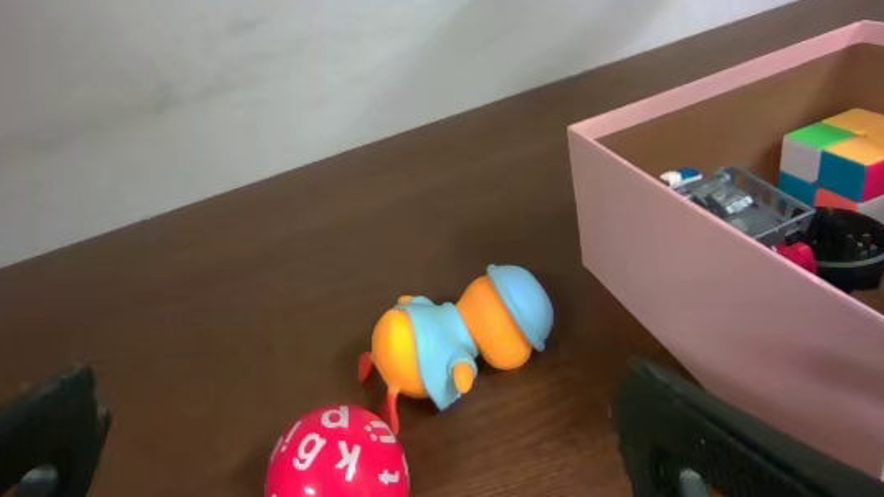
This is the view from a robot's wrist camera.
<question>Sweeping the gripper from the image's left edge toward its right edge, which object does it meet first, the multicoloured cube seen at [836, 151] or the yellow toy duck seen at [433, 337]?</question>
<answer>The yellow toy duck</answer>
<question>If the image is given a quarter turn counterclockwise, would the yellow toy duck seen at [433, 337] end up below or above the multicoloured cube seen at [836, 151]?</question>
<answer>Below</answer>
